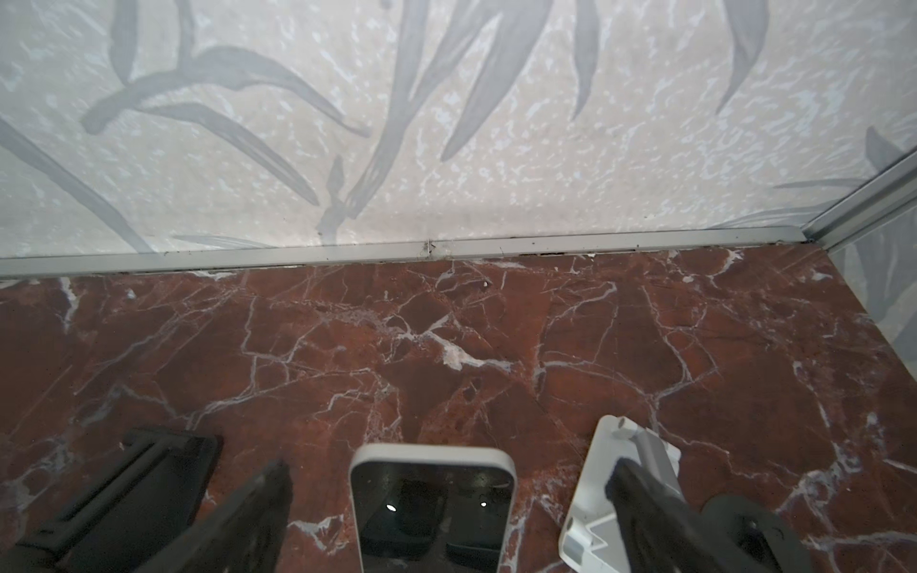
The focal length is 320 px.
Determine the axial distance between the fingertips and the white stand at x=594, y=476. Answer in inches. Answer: 4.0 in
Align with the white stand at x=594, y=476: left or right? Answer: right
